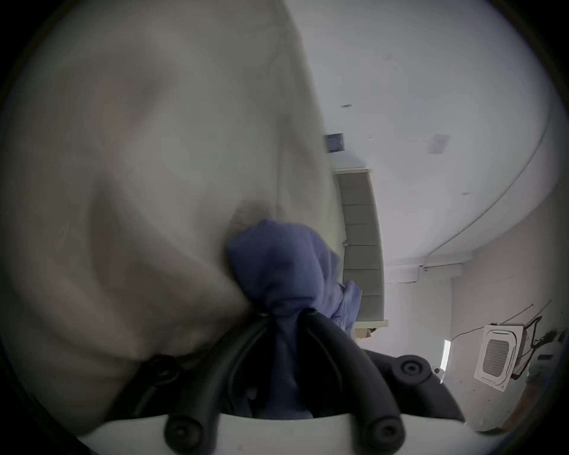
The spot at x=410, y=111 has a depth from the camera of 72 cm.
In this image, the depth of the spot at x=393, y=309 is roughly 243 cm.
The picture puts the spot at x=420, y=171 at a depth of 108 cm.
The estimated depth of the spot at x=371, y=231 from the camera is 105 cm.
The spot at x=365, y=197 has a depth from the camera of 119 cm.
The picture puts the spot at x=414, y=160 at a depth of 102 cm.
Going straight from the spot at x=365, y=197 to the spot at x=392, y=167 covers 37 cm.
